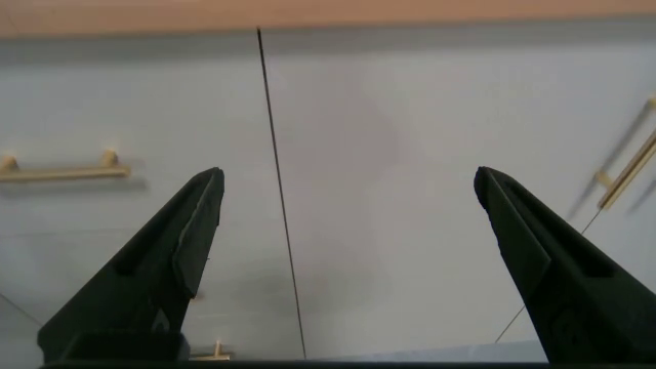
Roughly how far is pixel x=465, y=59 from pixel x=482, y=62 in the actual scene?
The straight-line distance between pixel x=465, y=59 and pixel x=482, y=62 is 1.4 centimeters.
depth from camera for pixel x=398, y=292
The depth of pixel x=398, y=292 is 56.3 centimeters.
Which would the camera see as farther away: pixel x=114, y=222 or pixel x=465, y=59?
Between pixel x=114, y=222 and pixel x=465, y=59, the greater distance from the camera belongs to pixel x=114, y=222.
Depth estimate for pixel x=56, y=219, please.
Pixel x=56, y=219 appears at a camera distance of 36.1 centimeters.
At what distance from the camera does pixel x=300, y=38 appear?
The distance between the camera and pixel x=300, y=38 comes out to 23.0 centimeters.
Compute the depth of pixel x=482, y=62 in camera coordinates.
The distance between the camera and pixel x=482, y=62 comes out to 25.6 centimeters.
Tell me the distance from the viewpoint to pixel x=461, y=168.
The estimated depth of pixel x=461, y=168 from the camera is 34.3 centimeters.
